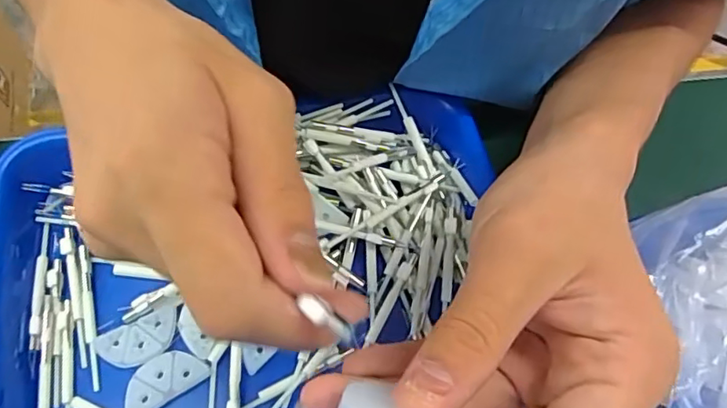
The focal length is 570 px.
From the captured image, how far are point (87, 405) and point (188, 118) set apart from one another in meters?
0.165

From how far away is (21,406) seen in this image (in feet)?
0.795

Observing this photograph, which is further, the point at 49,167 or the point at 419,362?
the point at 49,167

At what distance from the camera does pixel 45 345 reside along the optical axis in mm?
250

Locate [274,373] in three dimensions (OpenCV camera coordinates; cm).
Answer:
(-4.1, 7.8, 25.8)

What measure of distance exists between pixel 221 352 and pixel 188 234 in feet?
0.449

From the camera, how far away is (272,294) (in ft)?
0.469

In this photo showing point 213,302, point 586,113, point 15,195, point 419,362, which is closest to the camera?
point 213,302

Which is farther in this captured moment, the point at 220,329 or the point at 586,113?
the point at 586,113

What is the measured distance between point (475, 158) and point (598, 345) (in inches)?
5.72

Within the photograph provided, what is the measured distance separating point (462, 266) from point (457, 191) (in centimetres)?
4.0

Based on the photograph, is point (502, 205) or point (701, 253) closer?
point (502, 205)

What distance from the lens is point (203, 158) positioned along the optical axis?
0.144 meters

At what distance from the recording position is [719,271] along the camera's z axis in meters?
0.249

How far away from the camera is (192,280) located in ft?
0.452

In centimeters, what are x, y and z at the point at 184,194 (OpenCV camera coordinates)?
(-4.5, -0.2, 14.0)

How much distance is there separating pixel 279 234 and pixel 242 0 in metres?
0.134

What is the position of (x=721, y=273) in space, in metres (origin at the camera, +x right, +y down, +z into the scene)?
(0.150, 0.029, 0.248)

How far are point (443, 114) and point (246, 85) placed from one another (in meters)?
0.161

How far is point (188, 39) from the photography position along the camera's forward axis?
170 mm

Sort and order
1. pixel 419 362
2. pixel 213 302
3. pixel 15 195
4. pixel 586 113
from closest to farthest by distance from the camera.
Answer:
pixel 213 302
pixel 419 362
pixel 586 113
pixel 15 195

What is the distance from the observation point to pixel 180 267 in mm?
139

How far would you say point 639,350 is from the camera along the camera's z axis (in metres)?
0.164
